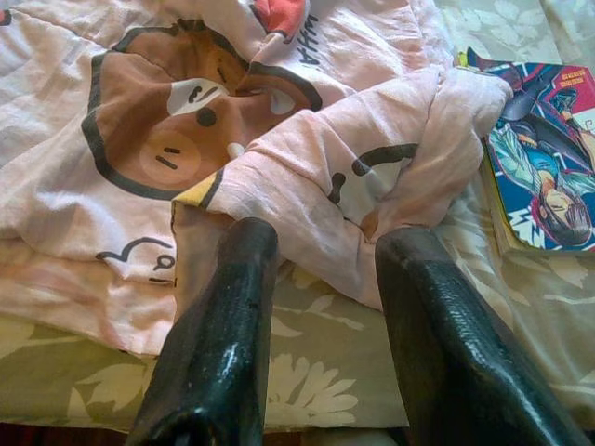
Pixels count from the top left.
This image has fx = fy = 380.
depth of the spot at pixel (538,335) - 0.284 metres
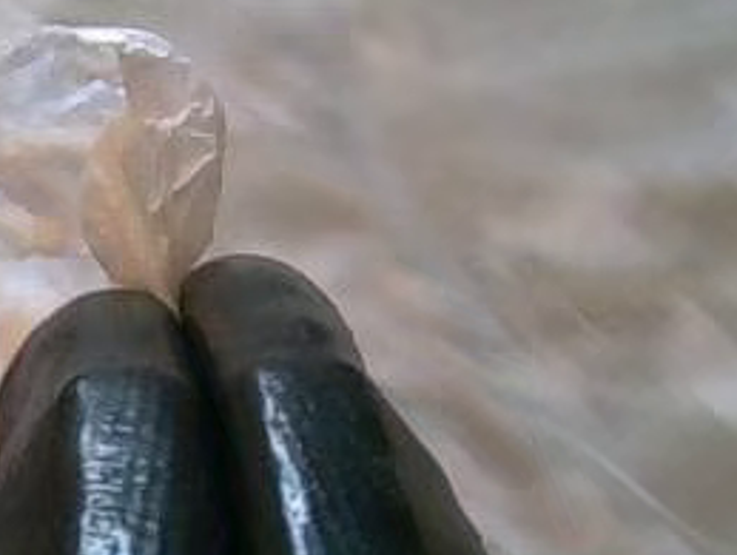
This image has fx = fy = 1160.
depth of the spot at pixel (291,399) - 0.069 metres
